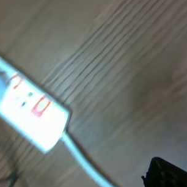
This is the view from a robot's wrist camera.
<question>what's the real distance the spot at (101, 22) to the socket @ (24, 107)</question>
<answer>16.5 centimeters</answer>
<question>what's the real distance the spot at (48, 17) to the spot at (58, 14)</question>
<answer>1.7 centimeters</answer>
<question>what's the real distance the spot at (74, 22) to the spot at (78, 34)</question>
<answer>1.7 centimeters</answer>
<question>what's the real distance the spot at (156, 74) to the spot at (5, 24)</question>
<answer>24.0 centimeters</answer>
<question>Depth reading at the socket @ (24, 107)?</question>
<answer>Roughly 28.0 centimeters.</answer>
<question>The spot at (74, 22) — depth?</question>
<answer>Roughly 29.3 centimeters.</answer>
